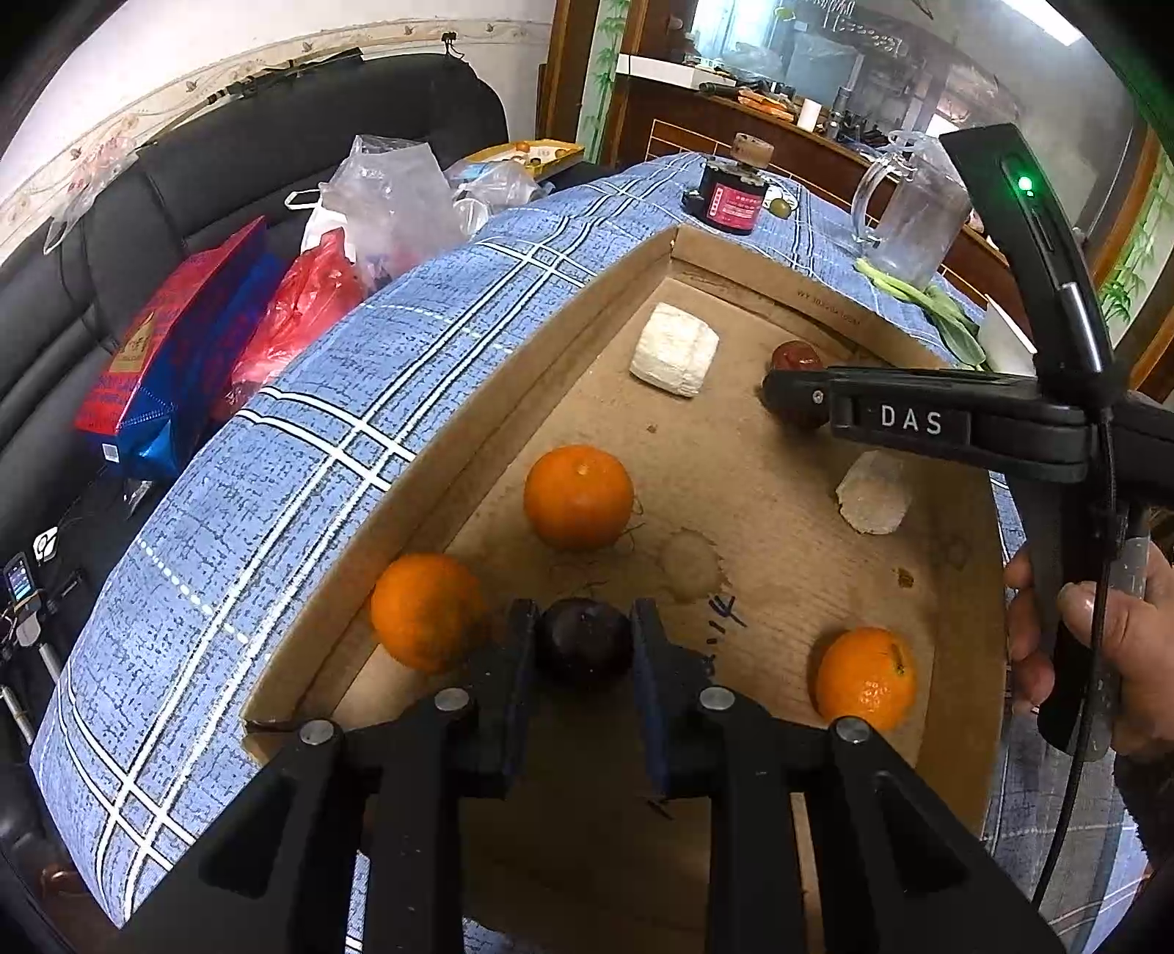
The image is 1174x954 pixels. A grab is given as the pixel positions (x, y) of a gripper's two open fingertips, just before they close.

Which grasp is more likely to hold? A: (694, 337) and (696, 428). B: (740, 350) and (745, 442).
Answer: A

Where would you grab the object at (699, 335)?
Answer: [[613, 339], [729, 387]]

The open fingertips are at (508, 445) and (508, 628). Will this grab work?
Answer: No

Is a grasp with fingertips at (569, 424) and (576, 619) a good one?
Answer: Yes

